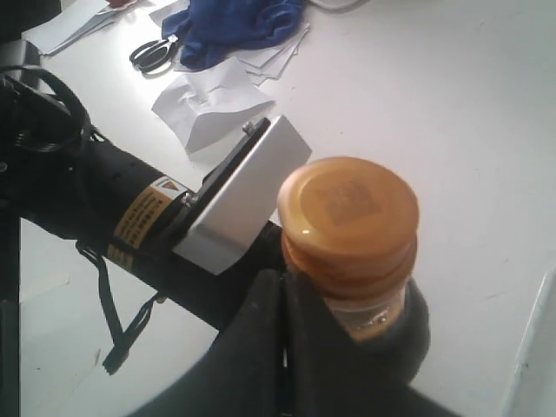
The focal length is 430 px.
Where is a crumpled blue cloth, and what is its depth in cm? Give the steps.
Location: (239, 21)
Edges: (162, 35), (293, 35)
Span in pixels = 293 - 162 = 131 px
Real span ~ 20.5 cm
Depth = focal length * real span / span in pixels = 430 * 20.5 / 131 = 67.3 cm
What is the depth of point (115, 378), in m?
0.358
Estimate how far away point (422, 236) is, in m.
0.383
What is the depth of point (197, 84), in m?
0.558
